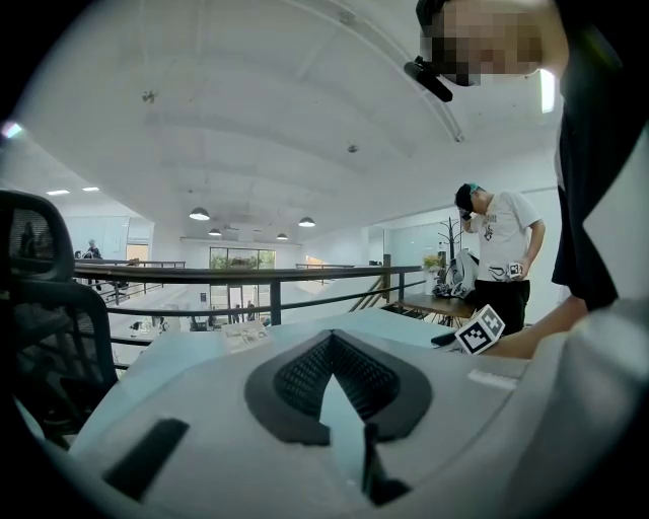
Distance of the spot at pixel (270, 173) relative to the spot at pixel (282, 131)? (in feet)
5.4 feet.

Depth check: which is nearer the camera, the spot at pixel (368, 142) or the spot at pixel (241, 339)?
The spot at pixel (241, 339).

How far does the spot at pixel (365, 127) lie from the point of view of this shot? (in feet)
8.1 feet.

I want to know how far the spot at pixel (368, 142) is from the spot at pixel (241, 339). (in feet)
12.9 feet.

